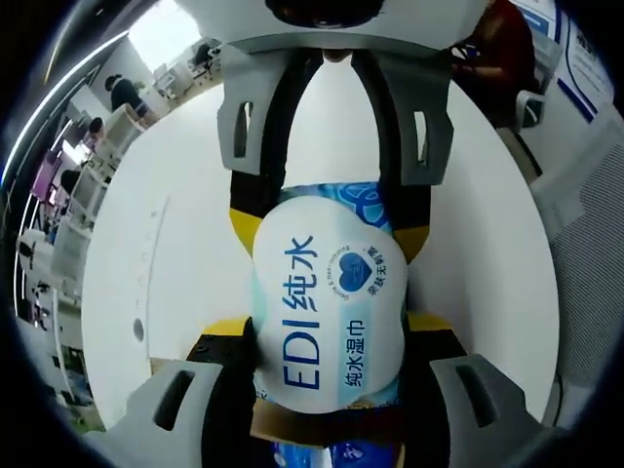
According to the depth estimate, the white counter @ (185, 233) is 251 mm from the camera.
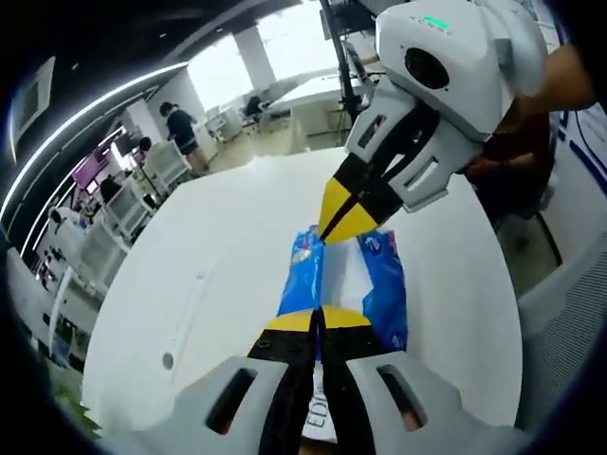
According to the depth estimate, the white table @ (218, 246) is 439 mm from the camera.
